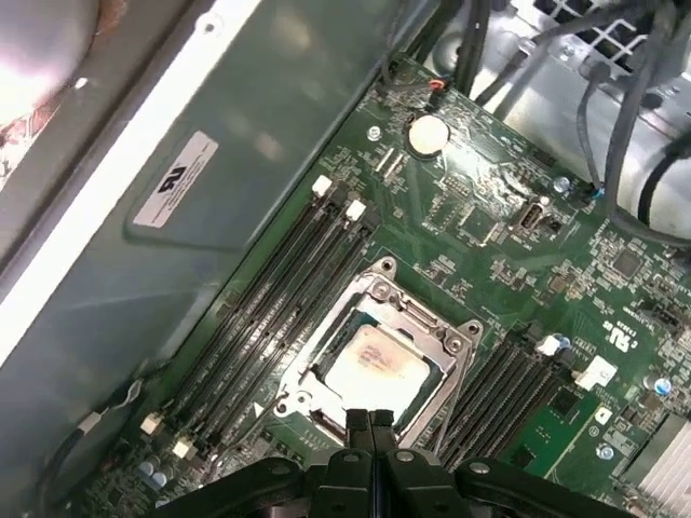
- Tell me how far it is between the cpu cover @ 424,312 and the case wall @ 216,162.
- 13.2 cm
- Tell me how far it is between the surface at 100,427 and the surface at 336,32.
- 20.1 cm
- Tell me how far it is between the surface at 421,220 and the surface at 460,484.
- 14.1 cm
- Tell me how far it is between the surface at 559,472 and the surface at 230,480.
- 19.5 cm
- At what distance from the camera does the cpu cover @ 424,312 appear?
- 22.0 cm
